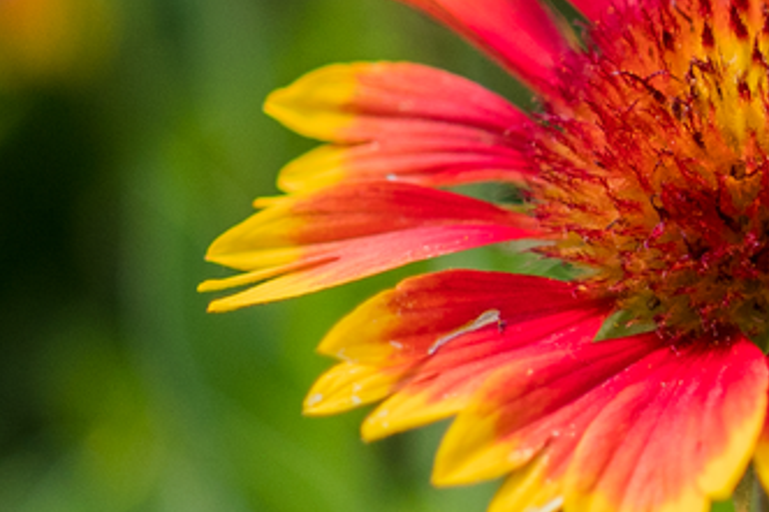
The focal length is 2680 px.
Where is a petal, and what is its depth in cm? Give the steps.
Pixel: (350, 237)
Endpoints: (209, 260), (529, 218)
Span in pixels = √((529 − 209)² + (260 − 218)²) = 323 px
Physical span ≈ 1.8 cm
Distance from the camera = focal length × physical span / span in pixels = 2680 × 1.8 / 323 = 14.9 cm
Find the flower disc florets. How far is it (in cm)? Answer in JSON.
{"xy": [760, 154], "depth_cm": 15.8}
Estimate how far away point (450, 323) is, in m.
0.146
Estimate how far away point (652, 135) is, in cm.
16.0
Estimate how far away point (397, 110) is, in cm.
16.1
